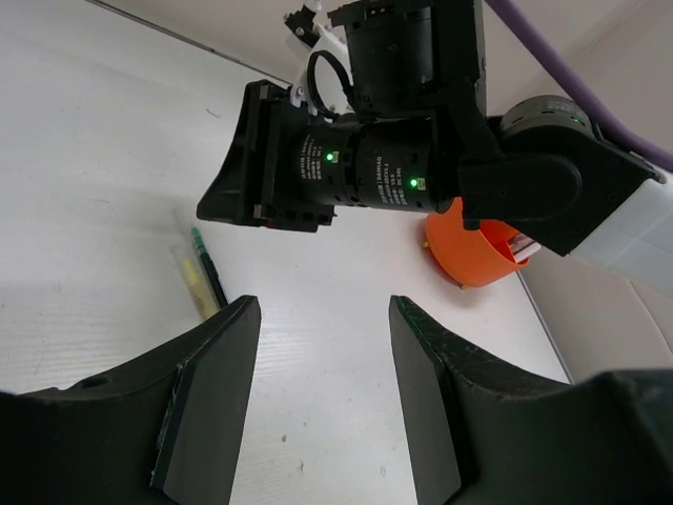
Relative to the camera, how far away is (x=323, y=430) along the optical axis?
0.37 metres

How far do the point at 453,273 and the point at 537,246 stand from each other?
12.6cm

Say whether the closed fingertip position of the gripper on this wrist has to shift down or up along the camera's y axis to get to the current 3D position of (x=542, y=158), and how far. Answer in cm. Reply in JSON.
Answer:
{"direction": "up", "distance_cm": 6.2}

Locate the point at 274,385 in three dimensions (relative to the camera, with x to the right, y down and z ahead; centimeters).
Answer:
(-5.7, 11.2, 36.2)

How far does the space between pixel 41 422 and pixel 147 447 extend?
21 millimetres

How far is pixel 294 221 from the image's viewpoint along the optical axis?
0.30m

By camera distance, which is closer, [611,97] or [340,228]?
[340,228]

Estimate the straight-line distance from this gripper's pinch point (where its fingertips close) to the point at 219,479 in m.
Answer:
0.07

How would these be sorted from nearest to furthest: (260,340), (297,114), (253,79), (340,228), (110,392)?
(110,392) < (297,114) < (260,340) < (340,228) < (253,79)

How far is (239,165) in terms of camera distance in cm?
30.6

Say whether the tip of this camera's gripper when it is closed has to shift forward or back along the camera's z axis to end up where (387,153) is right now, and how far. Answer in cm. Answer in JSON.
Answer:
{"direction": "forward", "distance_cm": 8.3}

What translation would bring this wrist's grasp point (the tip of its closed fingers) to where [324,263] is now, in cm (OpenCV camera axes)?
(-1.2, -1.0, 32.8)

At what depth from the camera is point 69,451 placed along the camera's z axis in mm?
51

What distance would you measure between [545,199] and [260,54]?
54.3cm

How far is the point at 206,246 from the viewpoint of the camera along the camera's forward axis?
0.39m

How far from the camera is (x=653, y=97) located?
2.243 feet

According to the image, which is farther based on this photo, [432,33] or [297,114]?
[297,114]

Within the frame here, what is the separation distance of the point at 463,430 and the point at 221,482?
0.07m

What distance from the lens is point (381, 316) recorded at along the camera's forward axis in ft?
1.61

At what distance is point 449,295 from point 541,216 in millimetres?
416

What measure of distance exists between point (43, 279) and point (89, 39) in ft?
0.96

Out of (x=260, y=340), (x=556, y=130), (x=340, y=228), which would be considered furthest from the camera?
(x=340, y=228)

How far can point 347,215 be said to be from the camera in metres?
0.55

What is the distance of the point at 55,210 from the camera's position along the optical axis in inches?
12.72

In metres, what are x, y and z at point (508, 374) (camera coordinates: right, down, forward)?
(0.032, 0.022, 0.077)

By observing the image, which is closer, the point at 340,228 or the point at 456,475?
the point at 456,475

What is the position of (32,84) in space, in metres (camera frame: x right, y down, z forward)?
(-0.278, -0.157, 0.368)
